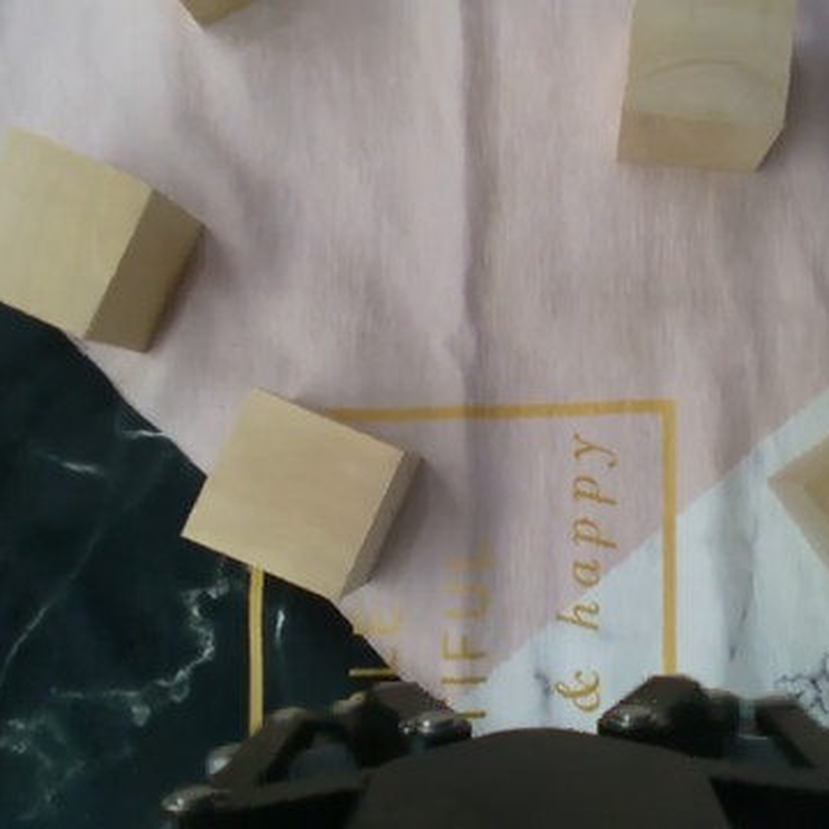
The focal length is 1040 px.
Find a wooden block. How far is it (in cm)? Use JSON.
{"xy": [72, 245], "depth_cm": 37.4}
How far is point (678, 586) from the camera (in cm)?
42.5
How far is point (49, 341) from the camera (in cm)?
43.0
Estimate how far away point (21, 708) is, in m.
0.421
